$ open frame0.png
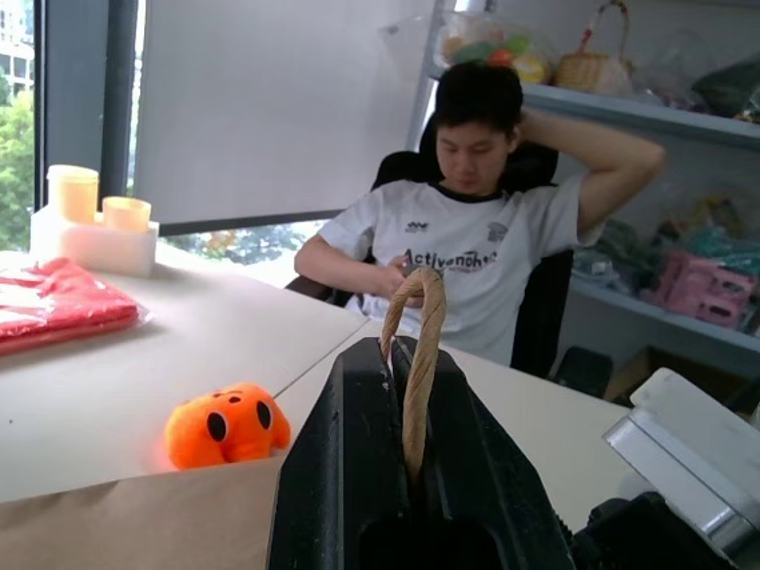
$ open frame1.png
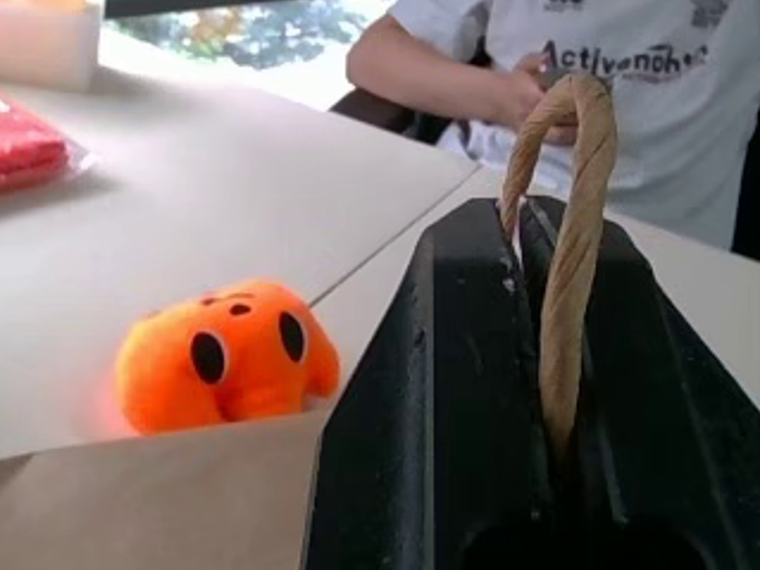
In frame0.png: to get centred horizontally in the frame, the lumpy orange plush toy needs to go right.
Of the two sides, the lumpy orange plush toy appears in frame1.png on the left.
